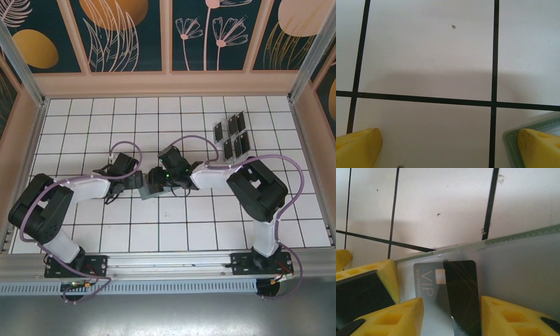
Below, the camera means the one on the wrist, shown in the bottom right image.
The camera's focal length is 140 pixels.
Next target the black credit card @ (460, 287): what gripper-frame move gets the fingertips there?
7 millimetres right, 6 millimetres up and 10 millimetres forward in the hand's frame.
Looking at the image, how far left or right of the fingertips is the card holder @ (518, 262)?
Looks like 41 millimetres right.
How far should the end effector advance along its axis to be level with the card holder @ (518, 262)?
Around 6 millimetres forward.
